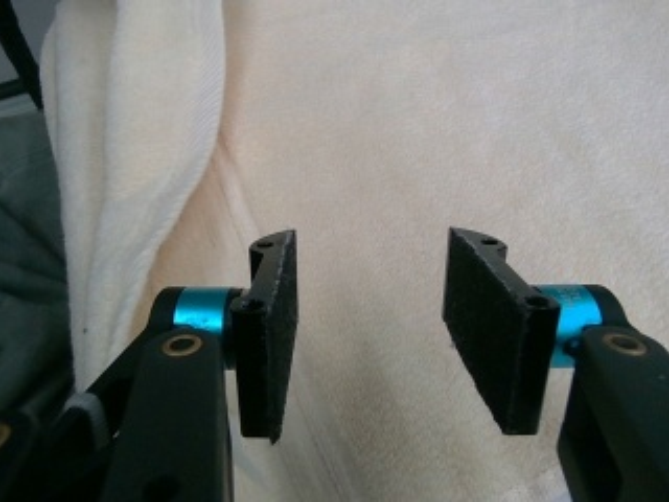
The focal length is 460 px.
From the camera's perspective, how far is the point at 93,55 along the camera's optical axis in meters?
0.248

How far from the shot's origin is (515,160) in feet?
0.626

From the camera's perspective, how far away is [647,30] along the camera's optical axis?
0.749 feet

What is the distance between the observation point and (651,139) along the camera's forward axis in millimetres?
191

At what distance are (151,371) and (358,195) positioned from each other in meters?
0.137

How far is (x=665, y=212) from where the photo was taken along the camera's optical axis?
172 millimetres

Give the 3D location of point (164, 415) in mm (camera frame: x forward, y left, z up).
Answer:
(55, 21, -20)

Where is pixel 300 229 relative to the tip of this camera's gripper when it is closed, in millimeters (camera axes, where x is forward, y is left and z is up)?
(69, 20, 15)

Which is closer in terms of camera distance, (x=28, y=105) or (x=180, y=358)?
(x=180, y=358)

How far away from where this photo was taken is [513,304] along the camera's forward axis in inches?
2.97

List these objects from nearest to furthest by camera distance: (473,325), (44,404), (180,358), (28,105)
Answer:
(180,358) < (473,325) < (44,404) < (28,105)

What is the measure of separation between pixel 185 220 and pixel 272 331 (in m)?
0.127

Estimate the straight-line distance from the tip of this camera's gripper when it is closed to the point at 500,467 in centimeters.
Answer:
7.1

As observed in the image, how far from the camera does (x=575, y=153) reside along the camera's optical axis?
190 millimetres

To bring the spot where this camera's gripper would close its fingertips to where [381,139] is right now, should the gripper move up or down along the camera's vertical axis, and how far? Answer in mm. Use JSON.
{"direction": "up", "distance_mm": 56}

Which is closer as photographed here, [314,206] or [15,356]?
[314,206]

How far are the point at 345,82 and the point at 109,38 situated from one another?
141mm

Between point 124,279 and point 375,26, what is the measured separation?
0.617 feet

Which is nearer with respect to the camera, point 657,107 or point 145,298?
point 145,298

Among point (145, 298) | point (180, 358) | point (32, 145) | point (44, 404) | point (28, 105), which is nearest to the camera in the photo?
point (180, 358)

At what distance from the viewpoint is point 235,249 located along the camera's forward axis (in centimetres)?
17.9

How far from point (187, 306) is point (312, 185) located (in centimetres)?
12.2

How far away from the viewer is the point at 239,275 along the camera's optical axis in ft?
0.567

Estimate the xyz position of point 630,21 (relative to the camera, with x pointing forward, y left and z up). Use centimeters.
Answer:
(23.3, -15.1, 11.7)

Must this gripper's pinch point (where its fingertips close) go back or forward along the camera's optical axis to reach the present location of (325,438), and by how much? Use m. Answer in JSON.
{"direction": "forward", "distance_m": 0.026}

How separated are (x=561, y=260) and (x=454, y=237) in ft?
0.260

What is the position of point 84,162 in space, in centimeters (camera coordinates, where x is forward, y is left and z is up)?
(20.7, 11.5, 4.1)
